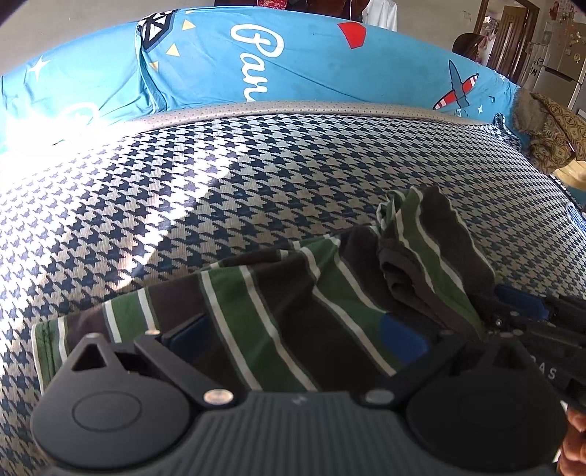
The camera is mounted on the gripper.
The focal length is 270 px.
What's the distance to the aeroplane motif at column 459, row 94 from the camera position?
48.9 centimeters

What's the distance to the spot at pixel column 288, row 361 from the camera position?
16.0 centimeters

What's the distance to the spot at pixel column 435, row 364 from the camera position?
6.7 centimeters

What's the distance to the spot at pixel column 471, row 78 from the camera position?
47.5 centimeters

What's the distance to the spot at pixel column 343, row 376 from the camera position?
15.6 centimeters

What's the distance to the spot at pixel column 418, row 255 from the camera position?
18.6 centimeters

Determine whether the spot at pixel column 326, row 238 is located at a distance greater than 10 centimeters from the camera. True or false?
True

